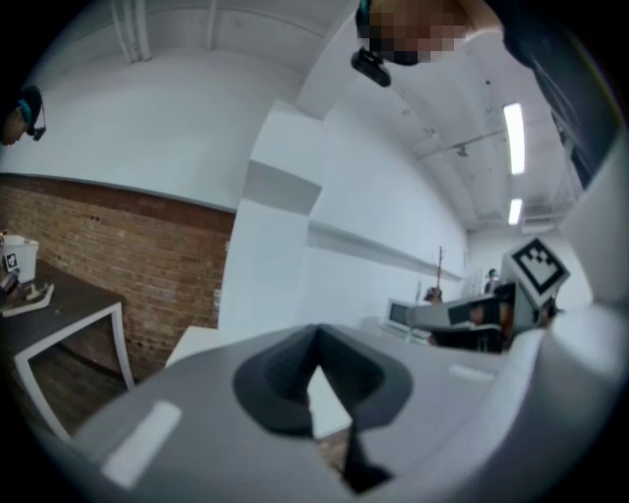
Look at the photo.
By my estimate, the surface at 429,238 is 1.9 m from the camera.
The straight-line distance between the surface at 315,198 and the surface at 449,255 is 3.2 m.
For the surface at 392,170 versus the surface at 315,198, closer to the camera is the surface at 315,198.
In this image, the depth of the surface at 378,123 is roughly 1.5 m.
The surface at 449,255 and the surface at 290,188 differ in depth, and the closer of them is the surface at 290,188.
Straight-line distance, the surface at 391,260 to the surface at 290,188: 1.4 m.
Looking through the camera, the surface at 391,260 is about 1.6 m away.
